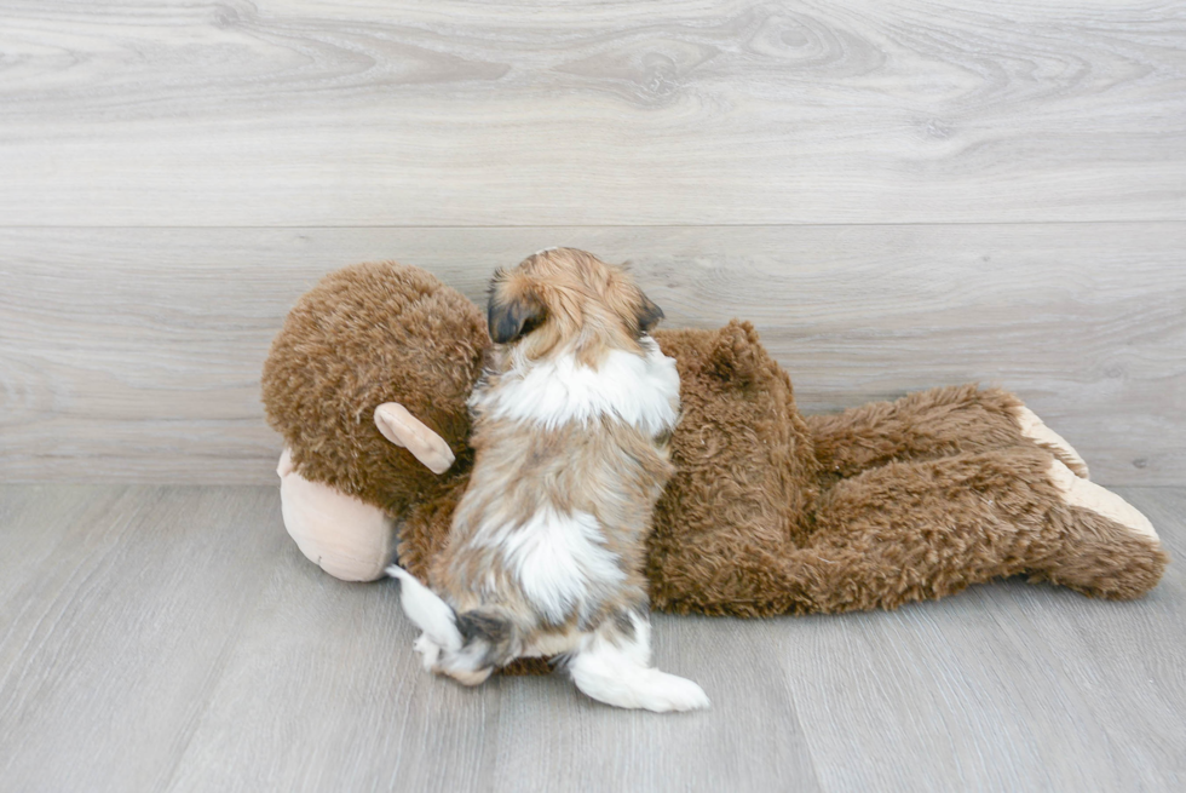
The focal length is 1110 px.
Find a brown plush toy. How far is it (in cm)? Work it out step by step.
Pixel: (723, 486)
Endpoints: (269, 401), (1158, 540)
Apparent size = sqrt((1158 - 269)^2 + (540 - 401)^2) = 900 px
Physical size: about 62.2 cm
Distance = focal length * physical size / apparent size = 1110 * 62.2 / 900 = 76.7 cm
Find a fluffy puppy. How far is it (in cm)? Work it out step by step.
Pixel: (559, 488)
Endpoints: (545, 655), (581, 252)
Apparent size = sqrt((581 - 545)^2 + (655 - 252)^2) = 405 px
Physical size: about 25.1 cm
Distance = focal length * physical size / apparent size = 1110 * 25.1 / 405 = 68.8 cm
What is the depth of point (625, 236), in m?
0.843
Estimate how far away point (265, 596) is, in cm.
79.4
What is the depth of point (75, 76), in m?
0.810
